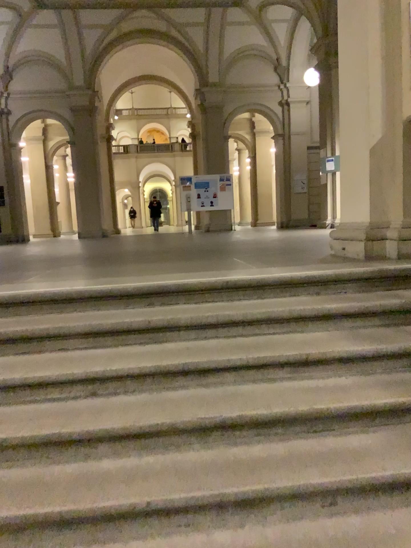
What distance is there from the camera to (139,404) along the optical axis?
2.02 m

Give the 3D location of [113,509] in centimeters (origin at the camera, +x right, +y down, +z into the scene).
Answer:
(-32, 85, 160)

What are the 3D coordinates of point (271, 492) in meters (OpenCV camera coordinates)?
(0.25, 0.82, 1.67)

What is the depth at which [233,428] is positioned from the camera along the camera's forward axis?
2.00m

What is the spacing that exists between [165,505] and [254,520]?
33 centimetres

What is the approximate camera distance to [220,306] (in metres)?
2.67

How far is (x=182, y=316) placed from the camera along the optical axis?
2.59 meters

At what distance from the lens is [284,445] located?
6.16 feet

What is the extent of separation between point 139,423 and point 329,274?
1.55 metres

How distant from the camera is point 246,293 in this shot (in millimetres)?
2812

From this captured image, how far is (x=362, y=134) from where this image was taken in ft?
12.0

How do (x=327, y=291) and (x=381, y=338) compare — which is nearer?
(x=381, y=338)

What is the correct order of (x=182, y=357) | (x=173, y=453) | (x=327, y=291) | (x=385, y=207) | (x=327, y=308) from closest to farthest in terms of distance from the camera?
(x=173, y=453) < (x=182, y=357) < (x=327, y=308) < (x=327, y=291) < (x=385, y=207)

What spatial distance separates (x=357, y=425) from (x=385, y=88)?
2588mm

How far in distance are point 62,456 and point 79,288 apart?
1.14 metres

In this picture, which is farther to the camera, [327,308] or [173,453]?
[327,308]

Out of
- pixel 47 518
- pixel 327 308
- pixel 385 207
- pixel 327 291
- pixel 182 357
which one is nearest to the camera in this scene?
pixel 47 518

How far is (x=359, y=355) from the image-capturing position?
7.64 ft

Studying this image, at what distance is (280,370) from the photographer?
2260 millimetres

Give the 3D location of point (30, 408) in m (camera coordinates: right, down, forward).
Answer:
(-0.76, 0.61, 1.97)

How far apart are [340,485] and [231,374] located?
0.71 metres

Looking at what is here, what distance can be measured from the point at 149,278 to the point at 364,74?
2320mm

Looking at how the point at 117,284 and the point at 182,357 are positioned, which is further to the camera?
the point at 117,284
